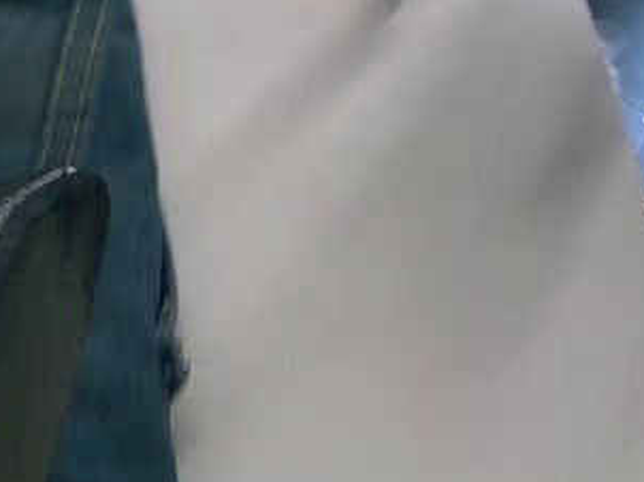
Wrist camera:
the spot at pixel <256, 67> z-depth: 12 inches.
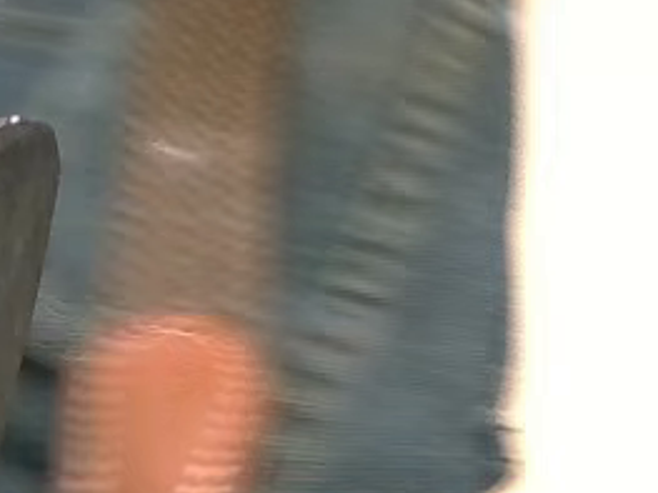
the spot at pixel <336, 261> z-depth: 8 inches.
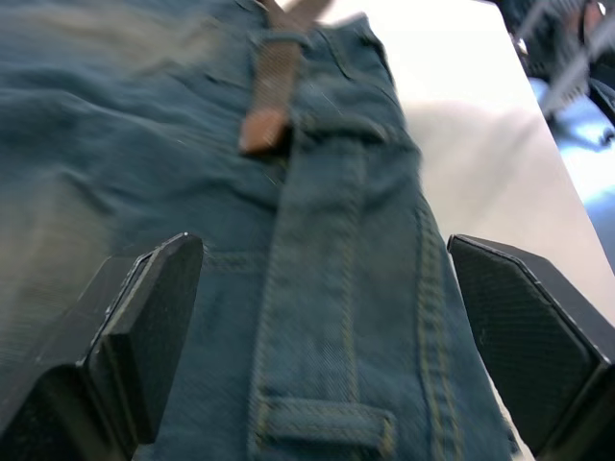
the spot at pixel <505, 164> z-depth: 12 inches.
